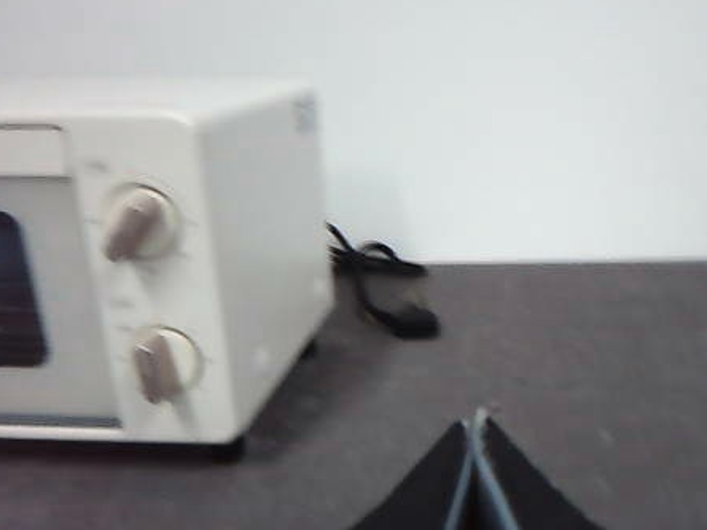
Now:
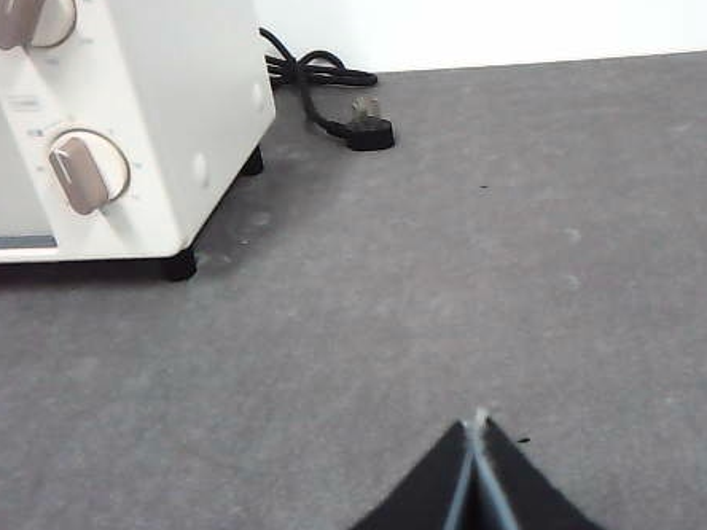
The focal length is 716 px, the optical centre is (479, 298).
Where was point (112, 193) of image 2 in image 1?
[183, 385]
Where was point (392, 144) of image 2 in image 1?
[436, 334]
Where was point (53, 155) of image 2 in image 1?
[137, 349]
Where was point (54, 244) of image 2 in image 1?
[119, 426]
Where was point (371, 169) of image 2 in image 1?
[415, 358]
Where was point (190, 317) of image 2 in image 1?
[234, 503]
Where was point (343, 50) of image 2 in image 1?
[400, 242]
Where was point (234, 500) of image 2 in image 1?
out of view
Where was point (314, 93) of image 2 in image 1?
[368, 282]
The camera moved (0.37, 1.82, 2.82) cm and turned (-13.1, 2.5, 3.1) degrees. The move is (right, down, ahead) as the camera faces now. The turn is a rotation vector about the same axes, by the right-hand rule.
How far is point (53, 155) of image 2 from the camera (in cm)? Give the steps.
Match in image 1: (137, 349)
Lens distortion: small
Corrected for the turn = (137, 349) rotated by (13.1, -2.5, -3.1) degrees = (94, 204)
Parallax in y = 204 - 155 = 49 px
Pixels from centre = 204 - 298 = -94 px
Depth = (focal length * move down - pixels from centre * move ahead) / parallax = (716 * 1.82 - (-94) * 2.82) / 49 = (1303.12 - (-265.08)) / 49 = 1568.2 / 49 = 32.0 cm
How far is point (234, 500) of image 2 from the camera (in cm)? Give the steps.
Match in image 1: out of view, so can't triangulate
Estimated depth ≈ 27.3 cm
